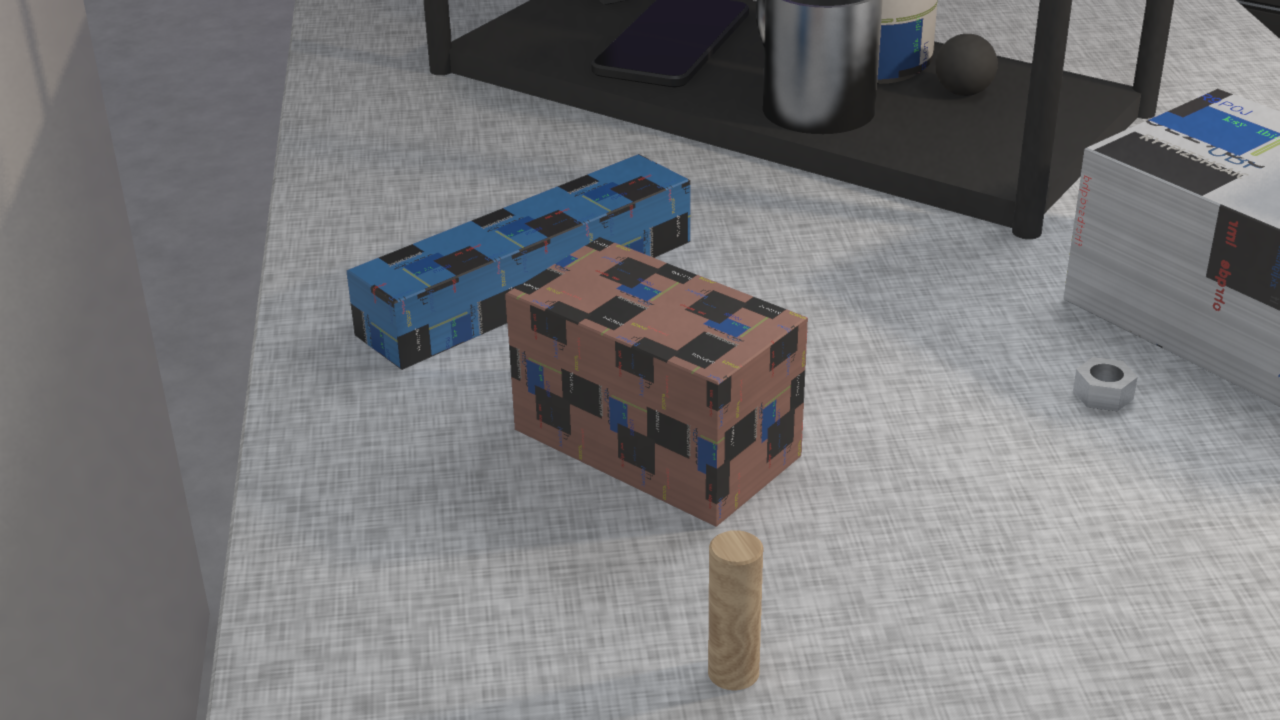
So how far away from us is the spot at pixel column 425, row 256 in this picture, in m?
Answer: 0.889 m
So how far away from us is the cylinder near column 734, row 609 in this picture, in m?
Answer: 0.652 m
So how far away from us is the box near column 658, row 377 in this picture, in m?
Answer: 0.741 m
